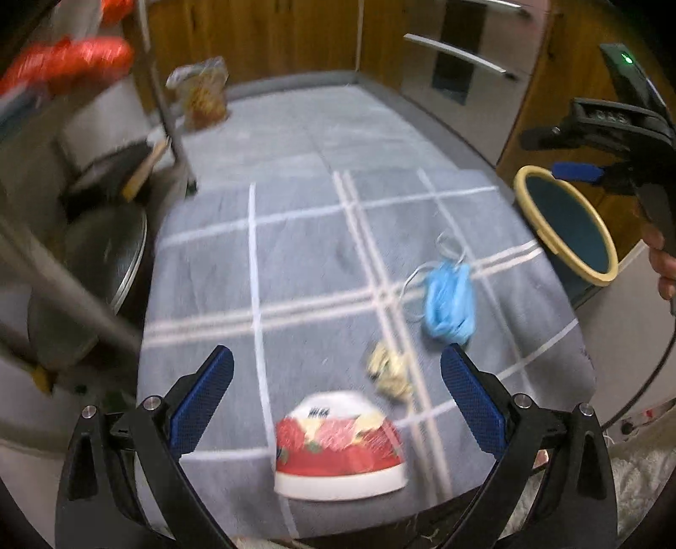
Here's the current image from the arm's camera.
distance from camera to the blue face mask at (448,300)? No need to be exact. Write numbers in words.
eight inches
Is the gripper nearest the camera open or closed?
The gripper is open.
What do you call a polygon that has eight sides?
A polygon with eight sides is called an octagon.
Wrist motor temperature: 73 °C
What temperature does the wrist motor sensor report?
73 °C
Give me the range from the camera to the crumpled yellowish scrap at (391,372). No need to be exact. Write numbers in words.
eight inches
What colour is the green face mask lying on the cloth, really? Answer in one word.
Blue
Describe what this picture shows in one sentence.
A gripper is held over a grey checked cloth with a few small items lying on it, in what looks like a kitchen with wooden cabinets and a tiled floor.
